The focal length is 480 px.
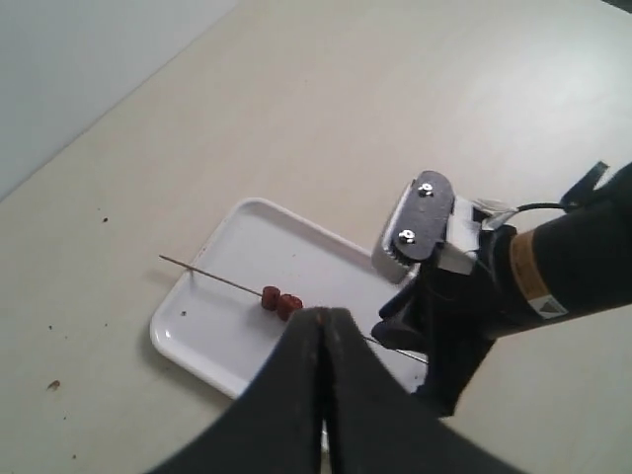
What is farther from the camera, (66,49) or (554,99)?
(554,99)

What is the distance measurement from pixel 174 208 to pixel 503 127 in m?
0.417

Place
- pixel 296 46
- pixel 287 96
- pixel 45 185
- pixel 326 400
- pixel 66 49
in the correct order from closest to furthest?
pixel 326 400 → pixel 66 49 → pixel 45 185 → pixel 287 96 → pixel 296 46

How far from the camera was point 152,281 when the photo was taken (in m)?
0.507

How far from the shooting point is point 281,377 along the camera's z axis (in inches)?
3.32

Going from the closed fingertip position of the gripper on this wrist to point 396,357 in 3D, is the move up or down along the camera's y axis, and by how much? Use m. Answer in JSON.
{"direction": "down", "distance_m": 0.109}

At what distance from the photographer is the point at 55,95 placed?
0.524 meters

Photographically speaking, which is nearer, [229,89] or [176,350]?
[176,350]

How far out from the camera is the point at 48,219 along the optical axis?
536mm

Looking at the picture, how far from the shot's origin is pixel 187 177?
0.568 meters

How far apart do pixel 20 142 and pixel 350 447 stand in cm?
56.7

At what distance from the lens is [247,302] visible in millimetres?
499

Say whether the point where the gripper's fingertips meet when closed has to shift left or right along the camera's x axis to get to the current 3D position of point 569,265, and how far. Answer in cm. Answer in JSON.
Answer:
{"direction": "right", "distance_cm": 13.7}

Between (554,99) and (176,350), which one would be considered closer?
(176,350)

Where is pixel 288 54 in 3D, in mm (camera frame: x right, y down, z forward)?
(-35, -219, 667)

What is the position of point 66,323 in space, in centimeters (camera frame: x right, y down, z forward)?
(-24.5, 10.7, 48.4)

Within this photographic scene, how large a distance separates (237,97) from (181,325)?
0.983 ft

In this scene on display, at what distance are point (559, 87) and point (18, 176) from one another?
2.225 ft

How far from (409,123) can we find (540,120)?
0.170 metres

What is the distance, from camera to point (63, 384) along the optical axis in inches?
18.02

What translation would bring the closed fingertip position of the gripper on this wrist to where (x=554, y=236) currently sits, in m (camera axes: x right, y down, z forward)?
(0.134, -0.020, 0.158)

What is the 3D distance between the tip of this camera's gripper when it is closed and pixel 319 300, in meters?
0.388

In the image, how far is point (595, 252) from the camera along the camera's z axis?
258mm

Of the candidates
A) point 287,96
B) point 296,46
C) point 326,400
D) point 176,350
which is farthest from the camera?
point 296,46

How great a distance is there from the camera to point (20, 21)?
1.445ft

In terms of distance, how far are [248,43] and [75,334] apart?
1.399 feet

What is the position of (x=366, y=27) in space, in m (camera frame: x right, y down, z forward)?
(0.075, -0.268, 0.697)
